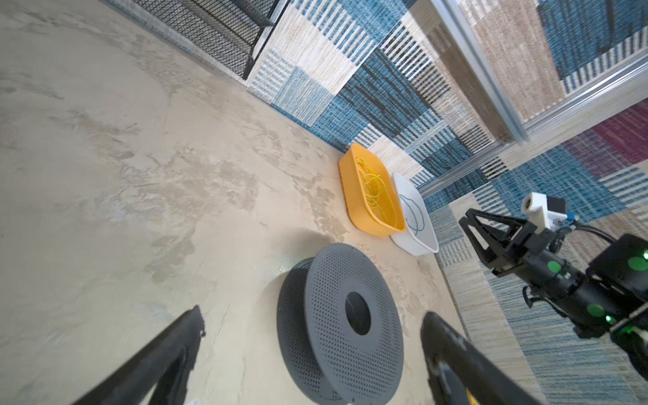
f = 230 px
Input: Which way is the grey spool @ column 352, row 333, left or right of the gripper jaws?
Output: right
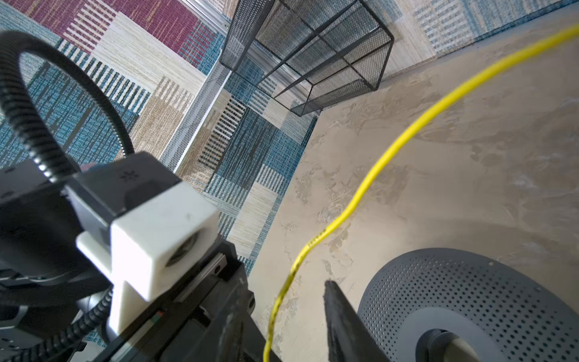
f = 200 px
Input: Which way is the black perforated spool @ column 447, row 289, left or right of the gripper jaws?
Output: right
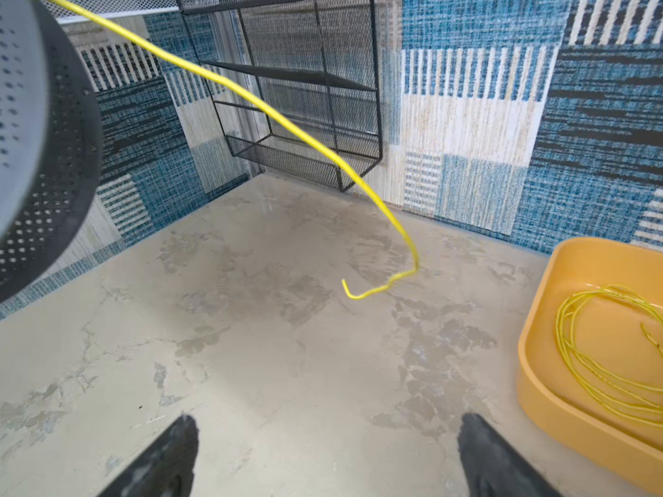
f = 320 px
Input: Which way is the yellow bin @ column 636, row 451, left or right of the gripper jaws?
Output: right
